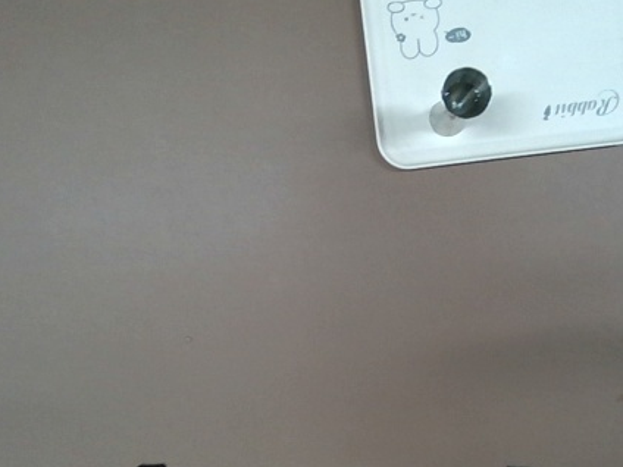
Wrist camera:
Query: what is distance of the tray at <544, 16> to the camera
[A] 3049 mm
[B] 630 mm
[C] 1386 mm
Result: [B]
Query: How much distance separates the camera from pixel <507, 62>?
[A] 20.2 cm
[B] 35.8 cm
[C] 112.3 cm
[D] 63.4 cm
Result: [D]
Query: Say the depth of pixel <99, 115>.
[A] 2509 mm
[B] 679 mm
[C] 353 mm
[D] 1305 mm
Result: [B]
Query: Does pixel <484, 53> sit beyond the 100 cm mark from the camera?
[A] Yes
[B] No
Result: [B]
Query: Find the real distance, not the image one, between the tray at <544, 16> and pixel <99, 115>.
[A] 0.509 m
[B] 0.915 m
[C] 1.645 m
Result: [A]
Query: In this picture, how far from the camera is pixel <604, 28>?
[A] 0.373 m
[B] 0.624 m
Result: [B]
